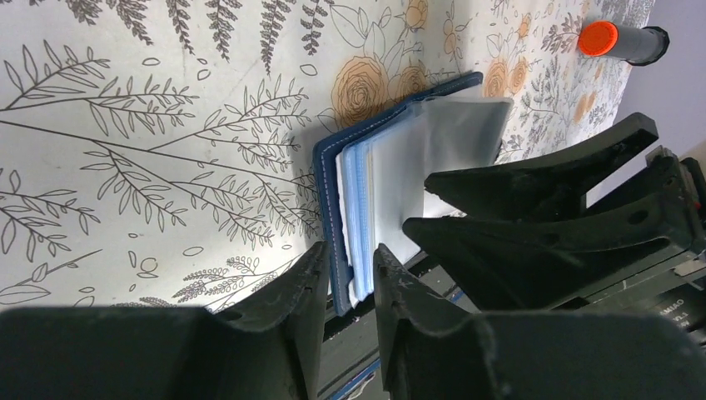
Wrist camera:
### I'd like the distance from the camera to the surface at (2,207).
99 mm

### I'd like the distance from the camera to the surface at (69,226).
111 mm

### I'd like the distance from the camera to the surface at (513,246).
171 mm

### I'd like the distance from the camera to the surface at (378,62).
181 mm

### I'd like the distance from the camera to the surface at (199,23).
118 mm

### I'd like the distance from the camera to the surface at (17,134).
96 mm

